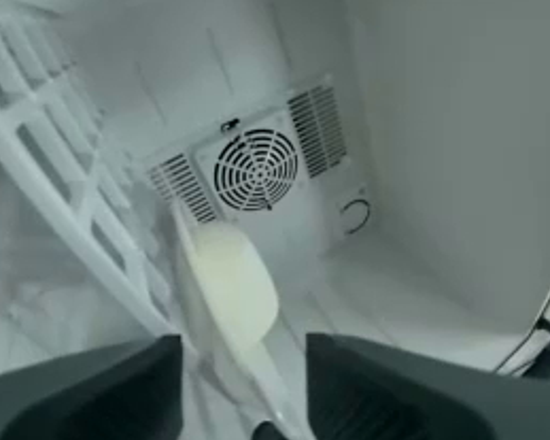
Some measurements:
Measured in 3D, the distance from the surface at (485, 145) to the round fan grille at (258, 166) is 0.182 m.
Seen from the camera, the round fan grille at (258, 166) lies at a depth of 0.277 m.
Between the surface at (468, 285) and the surface at (527, 164), the one that lies farther from the camera is the surface at (468, 285).
